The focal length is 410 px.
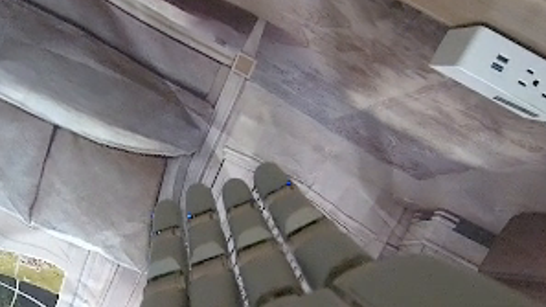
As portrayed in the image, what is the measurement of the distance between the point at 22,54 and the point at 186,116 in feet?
0.757

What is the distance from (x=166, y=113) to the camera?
1.901 ft

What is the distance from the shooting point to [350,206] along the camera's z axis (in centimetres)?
63.4

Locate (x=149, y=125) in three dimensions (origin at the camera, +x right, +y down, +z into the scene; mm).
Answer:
(-174, -37, 565)

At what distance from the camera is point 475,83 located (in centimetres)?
55.5

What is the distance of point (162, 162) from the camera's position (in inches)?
22.71

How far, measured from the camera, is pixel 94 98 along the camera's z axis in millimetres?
528

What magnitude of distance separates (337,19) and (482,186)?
0.285 m

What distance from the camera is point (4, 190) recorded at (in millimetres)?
518

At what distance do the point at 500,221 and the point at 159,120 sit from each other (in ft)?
1.589

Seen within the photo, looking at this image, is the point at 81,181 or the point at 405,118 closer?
the point at 81,181

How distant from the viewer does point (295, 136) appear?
617 millimetres

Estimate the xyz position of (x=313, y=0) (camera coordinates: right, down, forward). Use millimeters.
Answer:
(42, -172, 579)

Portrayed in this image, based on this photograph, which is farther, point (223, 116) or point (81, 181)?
point (223, 116)

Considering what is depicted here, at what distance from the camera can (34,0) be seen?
0.503 meters

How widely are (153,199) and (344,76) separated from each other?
30.0 cm

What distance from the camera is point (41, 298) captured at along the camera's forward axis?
61.4cm

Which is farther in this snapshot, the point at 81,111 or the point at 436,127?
the point at 436,127

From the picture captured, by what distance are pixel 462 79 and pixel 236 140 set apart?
0.908 ft

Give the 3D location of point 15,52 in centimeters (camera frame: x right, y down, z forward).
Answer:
(-33.1, -12.4, 49.3)

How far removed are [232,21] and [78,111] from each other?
0.773 feet
